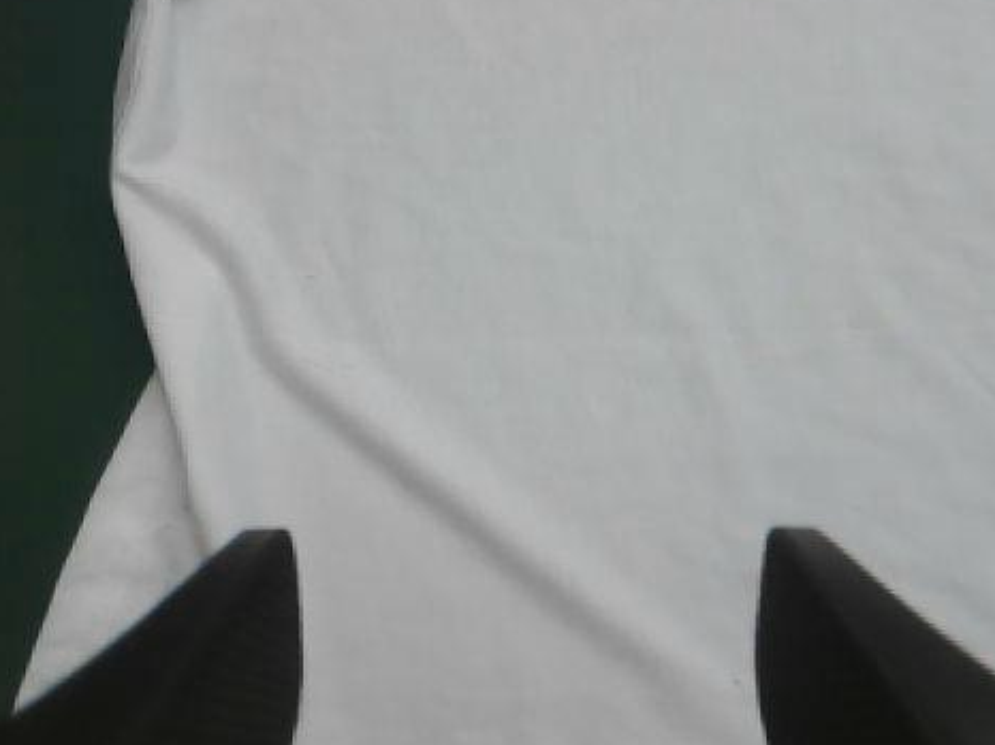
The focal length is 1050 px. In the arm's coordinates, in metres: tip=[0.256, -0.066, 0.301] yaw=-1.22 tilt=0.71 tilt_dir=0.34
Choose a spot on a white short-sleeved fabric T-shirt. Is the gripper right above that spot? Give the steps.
White short-sleeved fabric T-shirt: at (601, 223)
Where the gripper would land: (536, 672)
Gap right in the image ≈ 0.028 m
Gap up in the image ≈ 0.155 m
Image right, in the arm's axes = (cos(yaw), sin(yaw)) = (cos(-1.22), sin(-1.22)) = (0.344, -0.939)
Image up, in the arm's axes = (-sin(yaw), cos(yaw)) = (0.939, 0.344)
Move = gap right · image right + gap up · image up = 0.028 · (0.344, -0.939) + 0.155 · (0.939, 0.344) = (0.155, 0.027) m
Goal = tip + move = (0.256, -0.066) + (0.155, 0.027) = (0.411, -0.039) m
Distance to move = √(0.155² + 0.027²) = 0.157 m
Lined up (within 0.02 m)? 0.157 ≥ 0.02, so no
